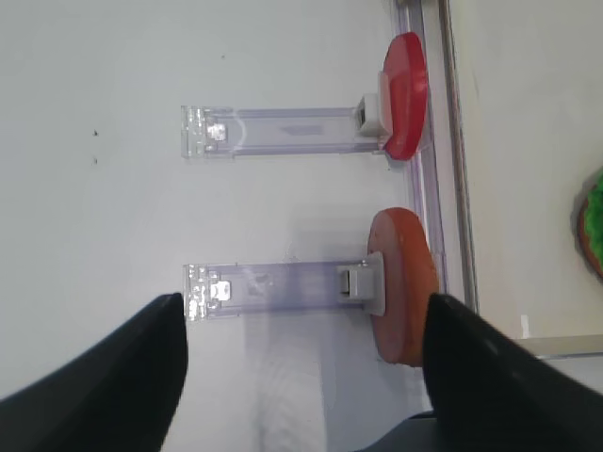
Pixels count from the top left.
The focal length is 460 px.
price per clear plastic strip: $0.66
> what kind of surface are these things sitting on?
they're on a plain, smooth white or pale grey surface.
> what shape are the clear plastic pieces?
they're long, thin rectangular strips.
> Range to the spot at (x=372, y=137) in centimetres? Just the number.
33.8
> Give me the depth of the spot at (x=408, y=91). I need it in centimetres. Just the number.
28.2
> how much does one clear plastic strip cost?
$0.66
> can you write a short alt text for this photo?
a gripper's view of two clear plastic strips with a red piece and a brown piece at their ends, on a pale surface.
